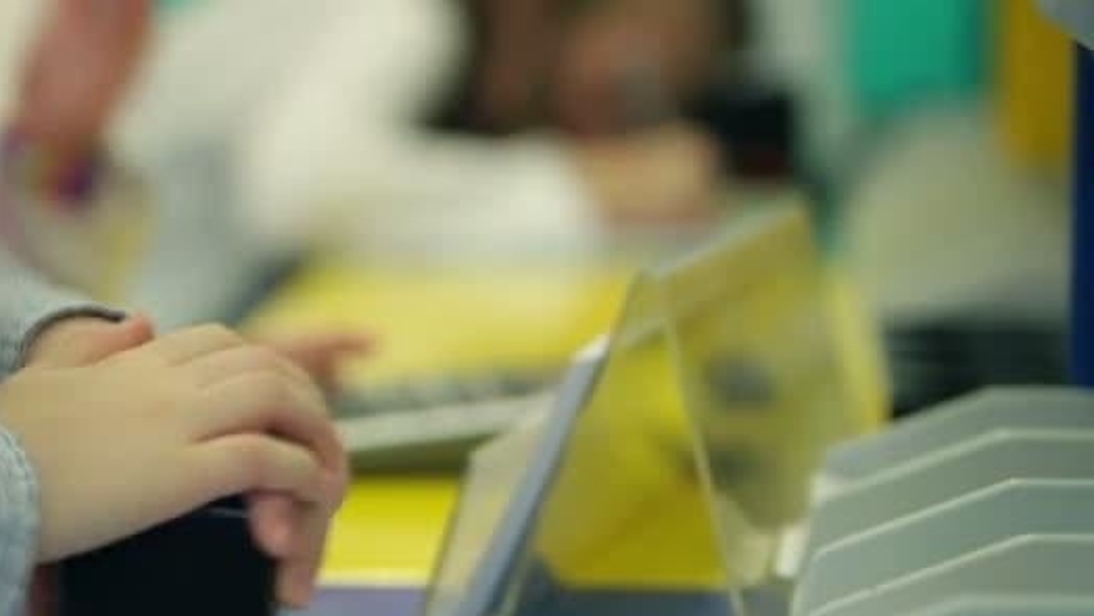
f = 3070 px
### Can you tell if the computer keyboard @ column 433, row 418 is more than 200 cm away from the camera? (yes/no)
no

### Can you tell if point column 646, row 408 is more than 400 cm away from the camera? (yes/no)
no

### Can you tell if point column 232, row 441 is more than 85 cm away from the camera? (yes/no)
yes

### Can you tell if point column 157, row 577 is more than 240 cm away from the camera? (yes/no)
no

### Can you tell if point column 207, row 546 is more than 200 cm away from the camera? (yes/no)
no

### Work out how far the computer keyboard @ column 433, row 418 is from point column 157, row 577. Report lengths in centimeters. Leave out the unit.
57.0

